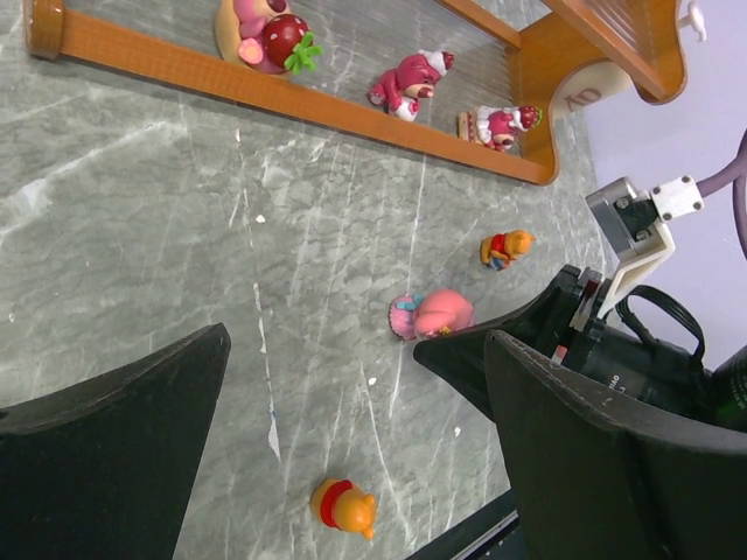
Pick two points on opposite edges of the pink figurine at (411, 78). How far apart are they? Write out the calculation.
Physical span ≈ 3.5 cm
Opposite edges: (397, 67), (432, 94)
Span in pixels = √((432 - 397)² + (94 - 67)²) = 44 px
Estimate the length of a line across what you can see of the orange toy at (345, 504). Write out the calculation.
Physical span ≈ 2.7 cm
Opposite edges: (338, 528), (353, 483)
Span in pixels = √((353 - 338)² + (528 - 483)²) = 47 px
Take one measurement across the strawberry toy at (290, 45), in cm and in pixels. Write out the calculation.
Physical span ≈ 3.0 cm
Opposite edges: (269, 59), (312, 33)
Span in pixels = √((312 - 269)² + (59 - 33)²) = 50 px
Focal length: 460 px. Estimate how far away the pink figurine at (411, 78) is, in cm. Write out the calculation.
Distance from the camera = focal length × physical span / span in pixels = 460 × 3.5 / 44 = 36.6 cm
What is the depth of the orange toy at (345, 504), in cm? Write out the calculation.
Distance from the camera = focal length × physical span / span in pixels = 460 × 2.7 / 47 = 26.4 cm
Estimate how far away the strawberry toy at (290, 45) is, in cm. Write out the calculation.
Distance from the camera = focal length × physical span / span in pixels = 460 × 3.0 / 50 = 27.6 cm
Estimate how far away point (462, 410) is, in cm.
40.5
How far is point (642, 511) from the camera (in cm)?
6.2
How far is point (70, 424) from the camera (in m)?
0.074
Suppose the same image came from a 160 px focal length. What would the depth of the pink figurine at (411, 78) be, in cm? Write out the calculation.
Distance from the camera = focal length × physical span / span in pixels = 160 × 3.5 / 44 = 12.7 cm
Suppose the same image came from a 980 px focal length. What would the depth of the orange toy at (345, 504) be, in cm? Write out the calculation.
Distance from the camera = focal length × physical span / span in pixels = 980 × 2.7 / 47 = 56.3 cm
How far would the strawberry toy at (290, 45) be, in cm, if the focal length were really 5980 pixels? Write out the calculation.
Distance from the camera = focal length × physical span / span in pixels = 5980 × 3.0 / 50 = 358.8 cm
